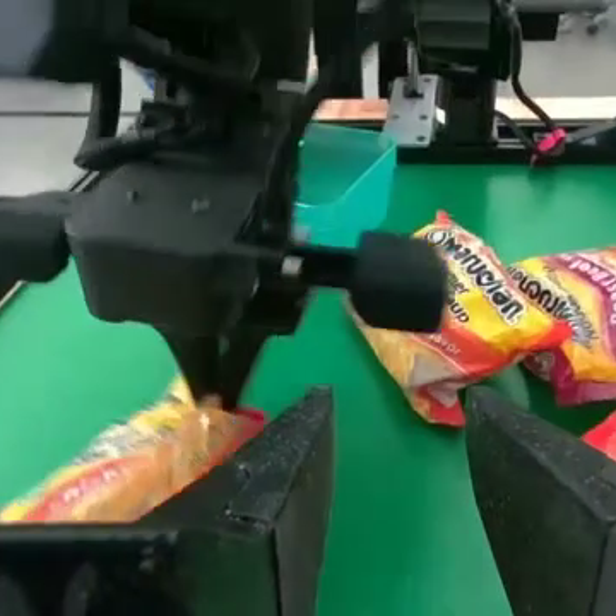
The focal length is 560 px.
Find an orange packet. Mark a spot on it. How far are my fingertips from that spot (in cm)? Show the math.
Where the fingertips would meet: pixel (401, 410), depth ≈ 11.0 cm
Orange packet: pixel (495, 327), depth ≈ 29.0 cm
Forward = object depth - fingertip depth = 29.0 - 11.0 = 18.0 cm
Right of the fingertips ≈ 6.6 cm
Down from the fingertips ≈ -1.1 cm
Straight-line distance = √(forward² + right² + down²) = √(18.0² + 6.6² + (-1.1)²) = 19.2 cm
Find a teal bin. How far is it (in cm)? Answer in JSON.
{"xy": [348, 154], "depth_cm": 49.5}
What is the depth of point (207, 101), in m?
0.19
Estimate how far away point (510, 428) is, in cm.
8.4
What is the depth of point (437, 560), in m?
0.26
